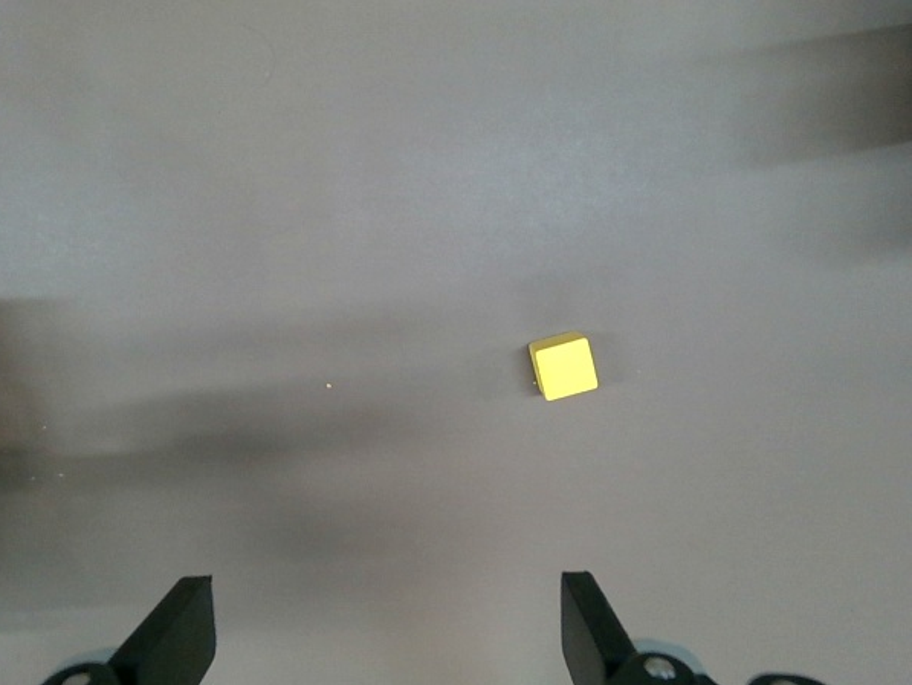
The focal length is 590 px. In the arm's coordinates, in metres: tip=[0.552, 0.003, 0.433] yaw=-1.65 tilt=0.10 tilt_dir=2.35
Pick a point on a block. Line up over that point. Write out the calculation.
Block: pixel (564, 367)
Where the gripper would land: (441, 344)
Offset right in the image ≈ 0.115 m
Offset up in the image ≈ -0.015 m
Image right, in the arm's axes = (cos(yaw), sin(yaw)) = (cos(-1.65), sin(-1.65)) = (-0.079, -0.997)
Image up, in the arm's axes = (-sin(yaw), cos(yaw)) = (0.997, -0.079)
Move = offset right * image right + offset up * image up = 0.115 * (-0.079, -0.997) + (-0.015) * (0.997, -0.079) = (-0.024, -0.113) m
Target = tip + move = (0.552, 0.003) + (-0.024, -0.113) = (0.528, -0.110) m
Length of the move = sqrt((-0.024)^2 + (-0.113)^2) = 0.116 m
Lined up before the move (within 0.02 m)? 0.116 >= 0.02, so no
